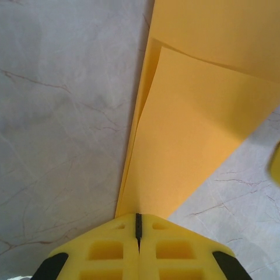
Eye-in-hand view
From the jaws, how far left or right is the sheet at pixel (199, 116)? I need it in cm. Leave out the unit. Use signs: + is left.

-2.5

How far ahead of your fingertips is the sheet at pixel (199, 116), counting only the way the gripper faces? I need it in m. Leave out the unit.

0.022

